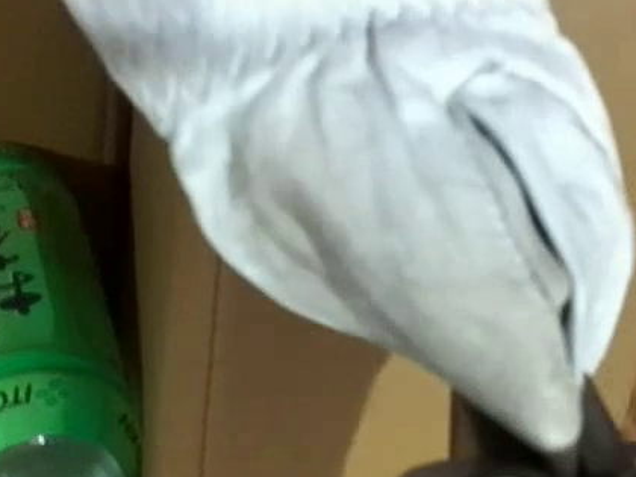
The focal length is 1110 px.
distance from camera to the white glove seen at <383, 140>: 15 cm.
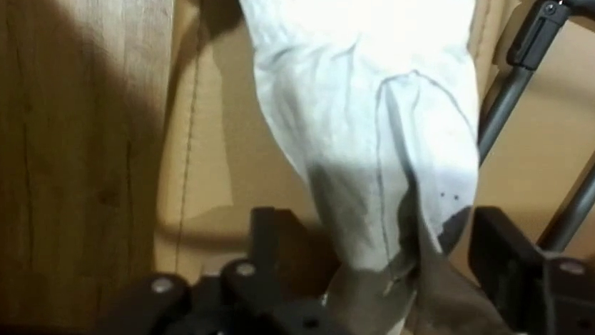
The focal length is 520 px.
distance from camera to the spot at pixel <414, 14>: 15 cm.
